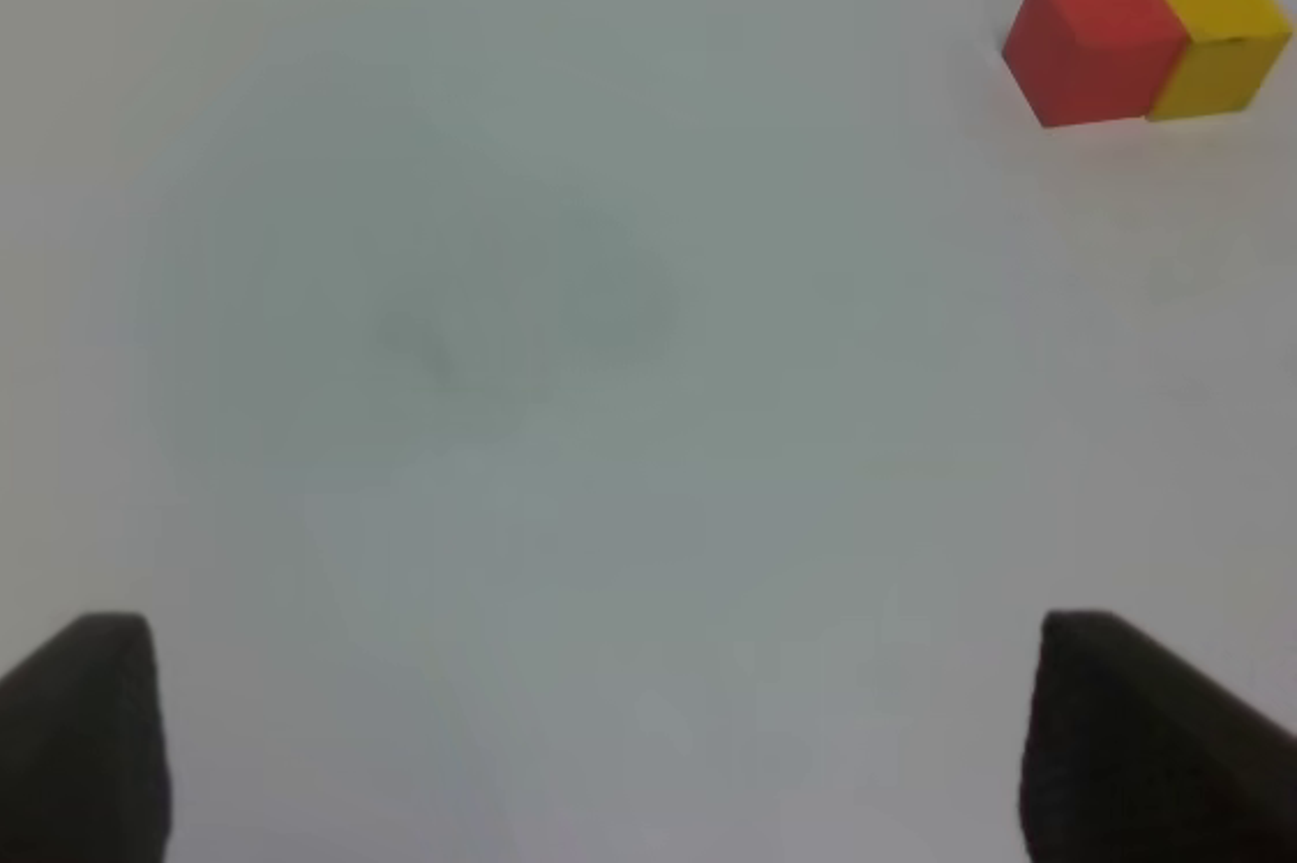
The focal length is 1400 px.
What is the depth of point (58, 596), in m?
0.378
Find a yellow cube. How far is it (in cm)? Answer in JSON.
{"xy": [1221, 3], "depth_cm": 48.5}
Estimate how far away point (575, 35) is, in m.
0.515
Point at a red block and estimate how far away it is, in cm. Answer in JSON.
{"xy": [1095, 44], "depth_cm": 47.7}
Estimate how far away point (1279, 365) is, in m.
0.436
